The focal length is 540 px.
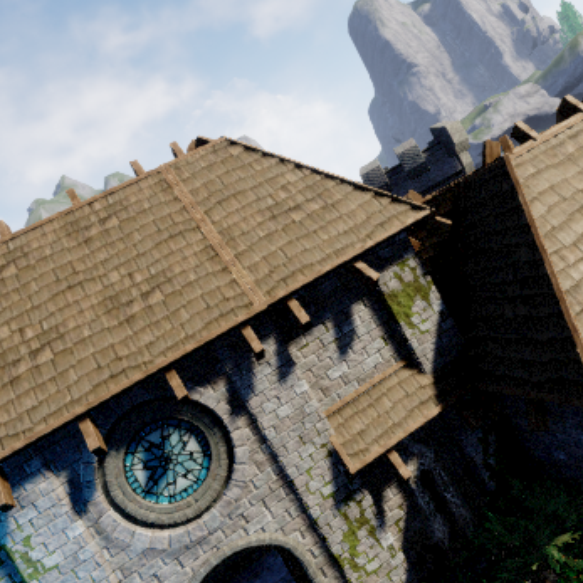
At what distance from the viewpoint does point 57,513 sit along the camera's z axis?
8018mm

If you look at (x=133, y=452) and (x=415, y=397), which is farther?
(x=415, y=397)

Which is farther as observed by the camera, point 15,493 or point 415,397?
point 415,397

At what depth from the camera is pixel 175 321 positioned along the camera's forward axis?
8.52 m

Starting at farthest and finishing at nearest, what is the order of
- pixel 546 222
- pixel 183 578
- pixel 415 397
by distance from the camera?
pixel 415 397 > pixel 183 578 > pixel 546 222

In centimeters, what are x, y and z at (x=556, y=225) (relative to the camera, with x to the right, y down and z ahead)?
(402, -100, 785)

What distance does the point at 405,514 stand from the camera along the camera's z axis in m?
9.33

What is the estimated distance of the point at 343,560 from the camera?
884 cm

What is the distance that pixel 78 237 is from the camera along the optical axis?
9.60 meters

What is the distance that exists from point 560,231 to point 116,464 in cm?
760

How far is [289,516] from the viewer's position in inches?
347

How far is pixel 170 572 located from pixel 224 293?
4310 mm

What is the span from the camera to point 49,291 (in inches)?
356

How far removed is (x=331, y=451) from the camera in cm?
892

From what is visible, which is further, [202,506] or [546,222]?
[202,506]

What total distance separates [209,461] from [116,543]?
67.8 inches

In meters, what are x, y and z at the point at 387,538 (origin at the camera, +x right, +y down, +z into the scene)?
(1.63, 4.14, 9.02)

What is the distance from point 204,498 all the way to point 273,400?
185 centimetres

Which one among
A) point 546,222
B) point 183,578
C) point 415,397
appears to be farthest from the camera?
point 415,397

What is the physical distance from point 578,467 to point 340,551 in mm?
4148

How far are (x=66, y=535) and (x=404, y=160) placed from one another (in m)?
28.3

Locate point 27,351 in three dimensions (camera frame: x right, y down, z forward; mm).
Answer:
(-3977, 905, 8474)

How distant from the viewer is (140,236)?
9.53 meters
